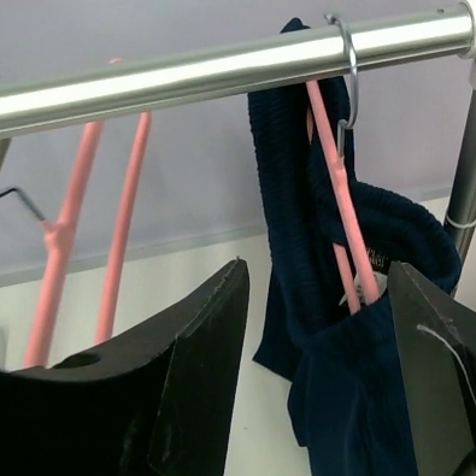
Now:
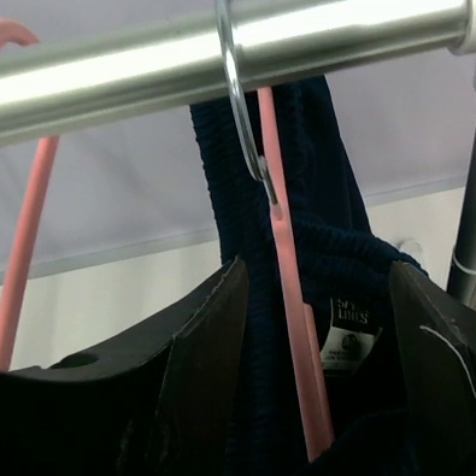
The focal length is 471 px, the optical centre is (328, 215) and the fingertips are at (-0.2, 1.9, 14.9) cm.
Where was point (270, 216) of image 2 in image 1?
[329, 169]
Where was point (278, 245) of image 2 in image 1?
[337, 188]
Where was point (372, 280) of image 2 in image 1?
[392, 226]
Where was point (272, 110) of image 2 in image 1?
[322, 103]
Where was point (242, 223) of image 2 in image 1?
[282, 197]
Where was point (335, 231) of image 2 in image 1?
[367, 191]
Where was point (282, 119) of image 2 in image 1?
[328, 109]
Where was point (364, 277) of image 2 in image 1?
[385, 225]
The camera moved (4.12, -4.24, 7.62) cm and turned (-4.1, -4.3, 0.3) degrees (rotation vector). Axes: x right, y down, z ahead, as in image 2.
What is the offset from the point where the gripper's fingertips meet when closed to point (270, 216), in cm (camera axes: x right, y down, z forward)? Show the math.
Match in image 1: (329, 169)
Lens distortion: small
With the camera's turn undone = (329, 169) rotated by (4.1, 4.3, -0.3) degrees = (364, 134)
Shift in x = 364 - 270 = 94 px
Pixels from centre = 364 - 328 = 36 px
Depth = (focal length × move right - pixels from centre × move ahead) / shift = (471 × 4.12 - 36 × 7.62) / 94 = (1940.52 - 274.32) / 94 = 1666.2 / 94 = 17.7 cm
Right of the camera = (x - centre x) × depth / focal length = (270 - 328) × 17.7 / 471 = -2.2 cm
Down from the camera = (y - centre y) × depth / focal length = (216 - 215) × 17.7 / 471 = 0.0 cm
From the fingertips = (right, down, depth) - fingertips = (-2.2, 0.0, 17.7) - (-0.2, 1.9, 14.9) = (-2.0, -1.9, 2.8) cm
Between the fingers? no
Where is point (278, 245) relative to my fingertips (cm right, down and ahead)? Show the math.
Match in image 1: (337, 188)
Lens distortion: small
With the camera's turn undone = (337, 188) rotated by (4.1, 4.3, -0.3) degrees = (372, 154)
Shift in x = 372 - 278 = 94 px
Pixels from centre = 372 - 328 = 44 px
Depth = (focal length × move right - pixels from centre × move ahead) / shift = (471 × 4.12 - 44 × 7.62) / 94 = (1940.52 - 335.28) / 94 = 1605.24 / 94 = 17.1 cm
Right of the camera = (x - centre x) × depth / focal length = (278 - 328) × 17.1 / 471 = -1.8 cm
Down from the camera = (y - centre y) × depth / focal length = (245 - 215) × 17.1 / 471 = 1.1 cm
From the fingertips = (right, down, depth) - fingertips = (-1.8, 1.1, 17.1) - (-0.2, 1.9, 14.9) = (-1.6, -0.8, 2.2) cm
Between the fingers? no
